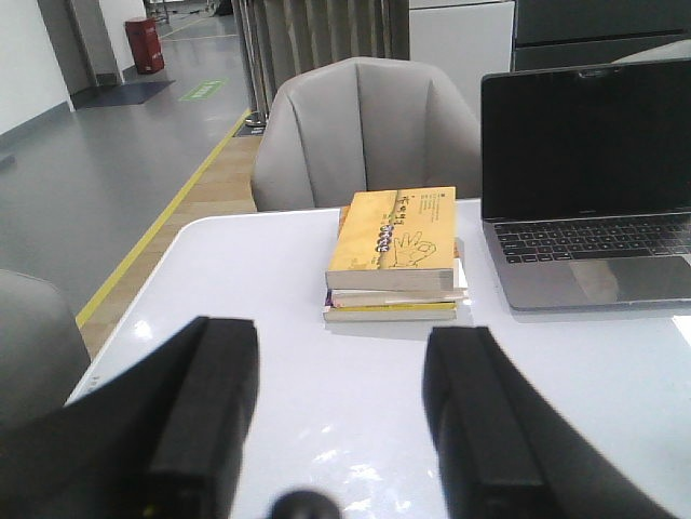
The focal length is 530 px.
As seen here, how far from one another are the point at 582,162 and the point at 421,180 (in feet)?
1.370

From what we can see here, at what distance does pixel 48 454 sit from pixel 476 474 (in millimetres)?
55

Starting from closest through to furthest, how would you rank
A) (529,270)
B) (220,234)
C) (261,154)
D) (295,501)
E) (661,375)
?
(295,501)
(661,375)
(529,270)
(220,234)
(261,154)

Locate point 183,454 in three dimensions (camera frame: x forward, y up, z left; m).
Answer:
(0.075, -0.031, 0.023)

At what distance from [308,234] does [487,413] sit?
737 millimetres

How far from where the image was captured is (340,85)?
3.598 feet

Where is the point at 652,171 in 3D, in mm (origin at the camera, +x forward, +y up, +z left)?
(737, 88, -422)

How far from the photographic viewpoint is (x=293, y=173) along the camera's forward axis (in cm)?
107.6

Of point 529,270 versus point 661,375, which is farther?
point 529,270

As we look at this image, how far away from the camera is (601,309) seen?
59.3 cm

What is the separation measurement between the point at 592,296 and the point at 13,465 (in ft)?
2.056

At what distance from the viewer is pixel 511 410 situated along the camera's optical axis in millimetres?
84

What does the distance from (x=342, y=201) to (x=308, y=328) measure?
554mm

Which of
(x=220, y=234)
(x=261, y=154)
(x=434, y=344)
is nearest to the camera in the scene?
(x=434, y=344)

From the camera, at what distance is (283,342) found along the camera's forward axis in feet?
1.976

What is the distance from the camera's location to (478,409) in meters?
0.084

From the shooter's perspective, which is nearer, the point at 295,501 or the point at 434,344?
the point at 434,344

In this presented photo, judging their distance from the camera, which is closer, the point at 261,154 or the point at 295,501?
the point at 295,501

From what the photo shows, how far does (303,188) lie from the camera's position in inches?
43.36

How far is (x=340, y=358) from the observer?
0.569 meters

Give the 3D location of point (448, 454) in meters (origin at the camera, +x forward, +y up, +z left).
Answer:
(0.088, -0.036, -0.017)

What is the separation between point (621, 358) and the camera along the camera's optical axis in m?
0.528

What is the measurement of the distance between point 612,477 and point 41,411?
815mm
